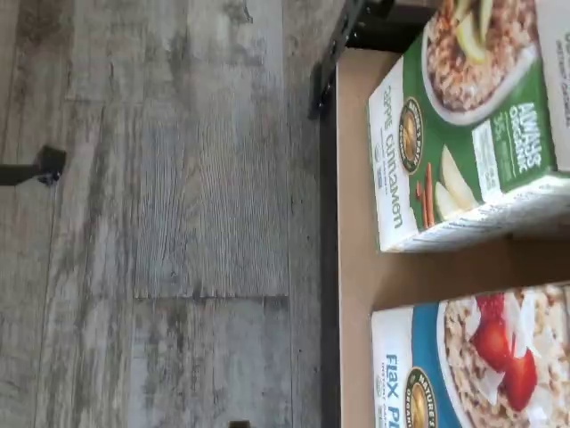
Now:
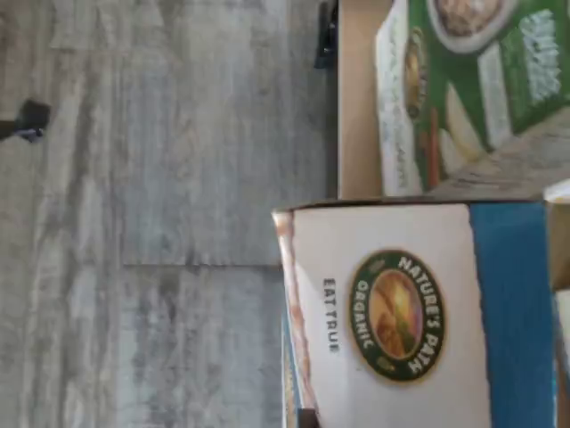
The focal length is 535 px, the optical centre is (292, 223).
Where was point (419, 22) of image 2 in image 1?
[414, 94]
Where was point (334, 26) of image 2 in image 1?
[331, 87]
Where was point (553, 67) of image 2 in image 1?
[536, 145]
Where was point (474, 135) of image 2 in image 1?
[468, 190]
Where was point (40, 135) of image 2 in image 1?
[57, 178]
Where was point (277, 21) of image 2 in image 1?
[274, 78]
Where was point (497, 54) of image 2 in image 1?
[489, 130]
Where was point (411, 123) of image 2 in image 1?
[406, 175]
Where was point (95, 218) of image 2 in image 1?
[109, 254]
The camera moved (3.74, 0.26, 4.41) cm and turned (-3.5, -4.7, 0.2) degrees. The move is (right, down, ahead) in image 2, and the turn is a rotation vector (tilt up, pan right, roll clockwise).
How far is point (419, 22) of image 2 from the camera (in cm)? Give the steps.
Match in image 1: (414, 94)
Lens distortion: small
Corrected for the turn = (414, 94) rotated by (3.5, 4.7, -0.2) degrees = (463, 55)
Disparity in x = 463 - 419 = 44 px
Pixels from centre = 463 - 292 = 171 px
Depth = (focal length · move right - pixels from centre · move ahead) / disparity = (535 · 3.74 - 171 · 4.41) / 44 = (2000.9 - 754.11) / 44 = 1246.79 / 44 = 28.3 cm
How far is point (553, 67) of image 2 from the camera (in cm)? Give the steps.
Match in image 1: (536, 145)
Lens distortion: small
Corrected for the turn = (536, 145) rotated by (3.5, 4.7, -0.2) degrees = (594, 106)
Disparity in x = 594 - 553 = 41 px
Pixels from centre = 594 - 292 = 302 px
Depth = (focal length · move right - pixels from centre · move ahead) / disparity = (535 · 3.74 - 302 · 4.41) / 41 = (2000.9 - 1331.82) / 41 = 669.08 / 41 = 16.3 cm
